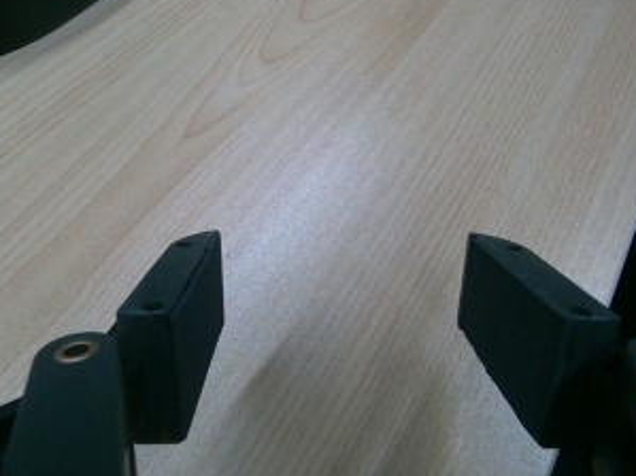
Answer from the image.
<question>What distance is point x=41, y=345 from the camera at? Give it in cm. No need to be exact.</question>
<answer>That's 12cm.</answer>
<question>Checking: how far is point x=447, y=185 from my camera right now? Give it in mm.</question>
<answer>147mm.</answer>
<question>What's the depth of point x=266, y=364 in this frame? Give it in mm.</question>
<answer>Roughly 118mm from the viewpoint.</answer>
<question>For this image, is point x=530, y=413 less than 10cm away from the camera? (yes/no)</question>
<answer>Yes</answer>
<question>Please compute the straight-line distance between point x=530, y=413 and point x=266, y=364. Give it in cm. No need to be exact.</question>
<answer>The distance is about 6cm.</answer>
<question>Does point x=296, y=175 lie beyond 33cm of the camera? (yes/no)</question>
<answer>No</answer>
